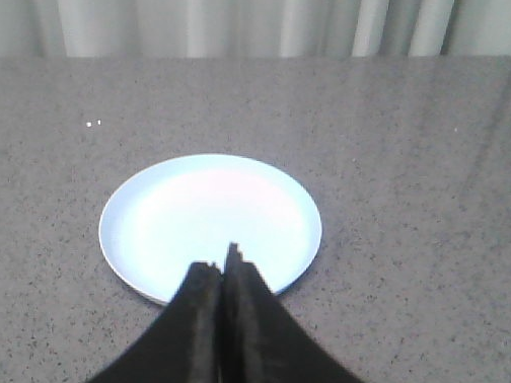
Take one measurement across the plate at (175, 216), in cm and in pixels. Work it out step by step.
Real span ≈ 18.3 cm
Edges: (99, 237), (318, 215)
Apparent span = √((318 − 99)² + (237 − 215)²) = 220 px
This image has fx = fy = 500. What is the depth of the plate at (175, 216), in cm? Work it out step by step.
Distance from the camera = focal length × real span / apparent span = 500 × 18.3 / 220 = 41.6 cm
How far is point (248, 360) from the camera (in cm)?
8.0
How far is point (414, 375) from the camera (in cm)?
32.9
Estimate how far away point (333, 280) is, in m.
0.39
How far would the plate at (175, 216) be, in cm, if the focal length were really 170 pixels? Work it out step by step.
Distance from the camera = focal length × real span / apparent span = 170 × 18.3 / 220 = 14.1 cm
